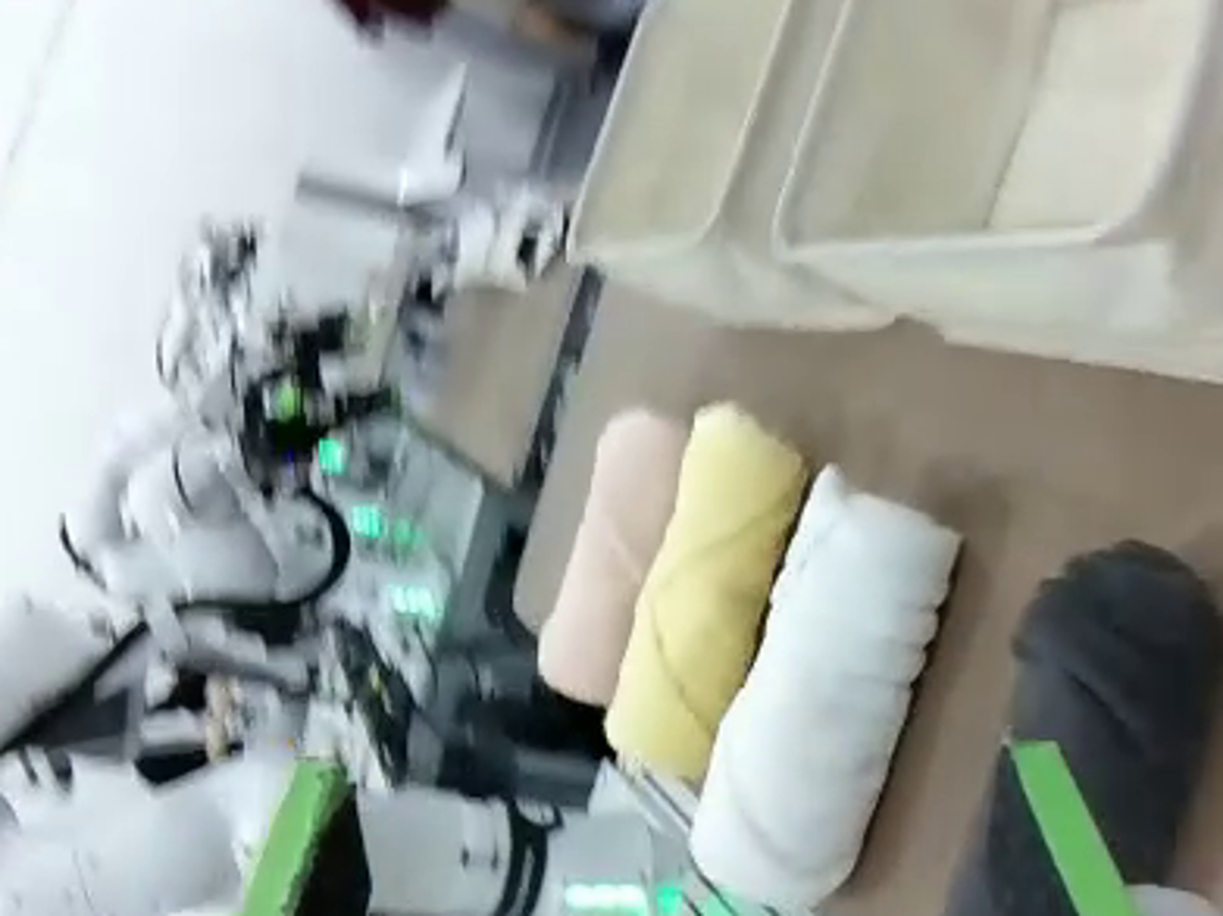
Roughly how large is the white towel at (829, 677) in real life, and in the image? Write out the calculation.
Real size ≈ 20.9 cm
Opposite edges: (750, 899), (893, 502)
Apparent size = √((893 − 750)² + (899 − 502)²) = 422 px
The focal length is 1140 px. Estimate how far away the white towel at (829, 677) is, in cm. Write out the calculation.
Distance from the camera = focal length × real size ÷ apparent size = 1140 × 20.9 ÷ 422 = 56.5 cm
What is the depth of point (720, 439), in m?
0.688
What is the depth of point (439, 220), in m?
2.428
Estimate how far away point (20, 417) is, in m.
4.299
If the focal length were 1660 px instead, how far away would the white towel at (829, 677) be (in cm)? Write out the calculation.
Distance from the camera = focal length × real size ÷ apparent size = 1660 × 20.9 ÷ 422 = 82.2 cm
